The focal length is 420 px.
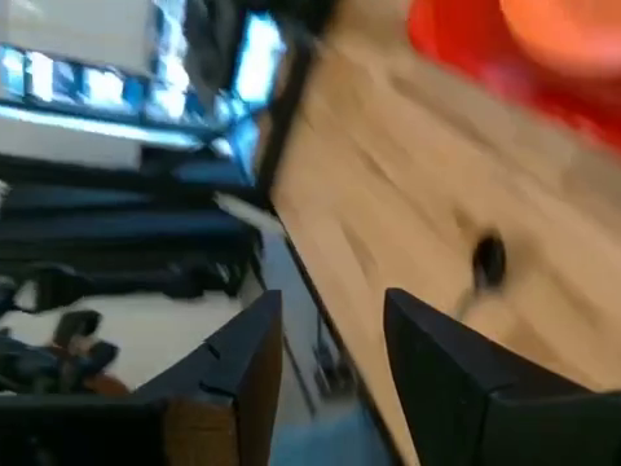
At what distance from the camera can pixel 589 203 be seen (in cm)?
31.7

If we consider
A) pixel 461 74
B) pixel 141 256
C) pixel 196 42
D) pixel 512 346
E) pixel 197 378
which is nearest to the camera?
pixel 197 378

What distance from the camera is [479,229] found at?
403 millimetres

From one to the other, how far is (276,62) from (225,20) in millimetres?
278

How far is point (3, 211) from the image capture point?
268.7cm

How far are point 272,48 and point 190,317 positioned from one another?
8.021ft

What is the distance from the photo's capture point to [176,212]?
315.8 cm

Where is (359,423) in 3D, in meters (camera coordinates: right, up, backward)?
(0.061, -0.244, -0.537)

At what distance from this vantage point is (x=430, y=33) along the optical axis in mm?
469

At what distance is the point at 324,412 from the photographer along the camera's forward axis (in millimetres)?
557

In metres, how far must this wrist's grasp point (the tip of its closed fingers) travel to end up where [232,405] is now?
0.058

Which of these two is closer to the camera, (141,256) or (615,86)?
(615,86)

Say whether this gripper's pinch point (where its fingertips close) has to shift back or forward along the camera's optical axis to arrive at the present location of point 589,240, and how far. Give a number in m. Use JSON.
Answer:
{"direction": "forward", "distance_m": 0.206}

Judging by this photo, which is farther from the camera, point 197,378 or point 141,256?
point 141,256

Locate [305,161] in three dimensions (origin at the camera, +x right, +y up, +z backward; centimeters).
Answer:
(-0.9, 12.5, -73.4)

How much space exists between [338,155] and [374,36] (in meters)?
0.170

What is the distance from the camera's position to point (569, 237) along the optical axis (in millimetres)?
328

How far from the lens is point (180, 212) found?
10.385ft

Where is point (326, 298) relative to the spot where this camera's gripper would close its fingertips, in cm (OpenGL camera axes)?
(1.6, -8.0, -52.8)

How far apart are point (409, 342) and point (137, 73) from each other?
348.4 centimetres

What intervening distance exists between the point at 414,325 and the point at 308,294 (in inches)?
23.53

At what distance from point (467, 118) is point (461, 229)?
11.1 cm

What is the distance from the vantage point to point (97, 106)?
10.820 ft

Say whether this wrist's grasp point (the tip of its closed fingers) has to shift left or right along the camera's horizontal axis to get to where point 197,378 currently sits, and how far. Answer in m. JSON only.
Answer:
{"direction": "left", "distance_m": 0.024}

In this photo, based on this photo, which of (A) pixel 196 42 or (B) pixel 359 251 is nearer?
(B) pixel 359 251

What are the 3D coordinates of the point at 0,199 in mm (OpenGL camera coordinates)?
(-2107, 224, -2769)

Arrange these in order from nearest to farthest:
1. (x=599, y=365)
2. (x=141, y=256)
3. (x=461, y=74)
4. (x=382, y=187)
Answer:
(x=599, y=365) → (x=461, y=74) → (x=382, y=187) → (x=141, y=256)
